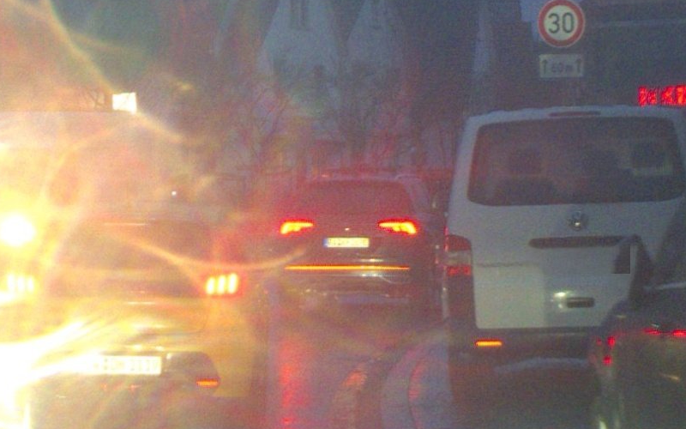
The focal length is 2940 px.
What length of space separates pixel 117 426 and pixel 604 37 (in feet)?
62.5

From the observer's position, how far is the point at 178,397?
17.5 metres

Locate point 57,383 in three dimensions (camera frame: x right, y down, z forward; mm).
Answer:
(-1699, 1000, 17455)

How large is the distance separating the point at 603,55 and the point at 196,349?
1870 cm

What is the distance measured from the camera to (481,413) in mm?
19405

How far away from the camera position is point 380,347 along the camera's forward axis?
111ft

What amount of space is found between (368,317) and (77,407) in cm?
1639

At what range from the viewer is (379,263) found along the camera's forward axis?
33804 mm

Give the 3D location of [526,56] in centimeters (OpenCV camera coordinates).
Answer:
(222, -190, 3573)

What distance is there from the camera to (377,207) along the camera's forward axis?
33923 millimetres

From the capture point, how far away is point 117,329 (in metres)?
17.5

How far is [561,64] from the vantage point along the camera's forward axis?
35670 millimetres

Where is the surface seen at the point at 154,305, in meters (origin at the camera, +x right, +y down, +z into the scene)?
(-1.12, 0.54, 17.49)

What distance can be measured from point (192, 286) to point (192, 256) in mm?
190

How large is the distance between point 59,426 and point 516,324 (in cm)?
350

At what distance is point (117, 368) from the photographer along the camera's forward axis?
17434 mm

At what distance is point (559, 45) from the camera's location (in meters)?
35.7
